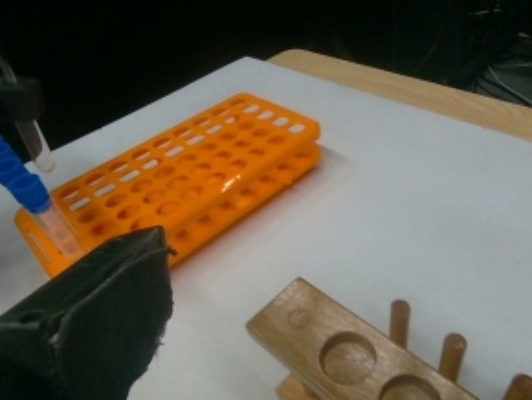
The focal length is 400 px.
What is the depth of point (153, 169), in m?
0.342
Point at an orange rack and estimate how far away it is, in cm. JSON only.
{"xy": [191, 178], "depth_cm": 32.8}
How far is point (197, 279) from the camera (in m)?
0.311
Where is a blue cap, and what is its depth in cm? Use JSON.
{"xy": [26, 188], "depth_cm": 21.9}
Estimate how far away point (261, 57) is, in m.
1.476
